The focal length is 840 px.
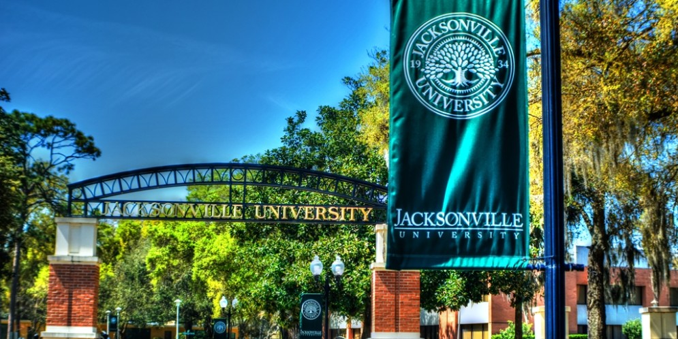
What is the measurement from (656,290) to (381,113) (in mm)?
12803

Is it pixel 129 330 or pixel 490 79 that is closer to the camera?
pixel 490 79

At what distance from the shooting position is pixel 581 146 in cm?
1908

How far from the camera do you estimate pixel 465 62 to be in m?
6.93

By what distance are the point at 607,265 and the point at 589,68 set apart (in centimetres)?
1288

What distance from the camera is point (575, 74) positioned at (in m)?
18.3

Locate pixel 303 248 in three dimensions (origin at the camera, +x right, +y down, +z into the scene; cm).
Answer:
(-139, 310, 3312)

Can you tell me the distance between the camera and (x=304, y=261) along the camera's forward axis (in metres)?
33.1

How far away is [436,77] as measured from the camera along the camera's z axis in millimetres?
6891

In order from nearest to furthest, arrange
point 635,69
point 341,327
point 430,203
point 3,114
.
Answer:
1. point 430,203
2. point 635,69
3. point 3,114
4. point 341,327

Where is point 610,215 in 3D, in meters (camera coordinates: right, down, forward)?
(8.31, 1.41, 25.78)

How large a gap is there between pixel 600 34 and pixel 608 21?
1.04 feet

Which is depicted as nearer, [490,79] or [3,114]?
[490,79]

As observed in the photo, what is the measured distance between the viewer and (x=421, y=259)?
22.4ft

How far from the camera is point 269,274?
107 feet

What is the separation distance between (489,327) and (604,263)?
14899mm

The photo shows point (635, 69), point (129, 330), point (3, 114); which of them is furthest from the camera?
point (129, 330)

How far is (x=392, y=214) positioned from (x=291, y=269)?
25937mm

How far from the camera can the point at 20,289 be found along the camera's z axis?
187 ft

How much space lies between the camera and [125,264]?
209ft

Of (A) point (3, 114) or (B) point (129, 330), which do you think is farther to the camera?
(B) point (129, 330)

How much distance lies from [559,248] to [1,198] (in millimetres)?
20756

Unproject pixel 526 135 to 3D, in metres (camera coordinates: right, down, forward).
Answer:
(1.54, -0.28, 6.89)
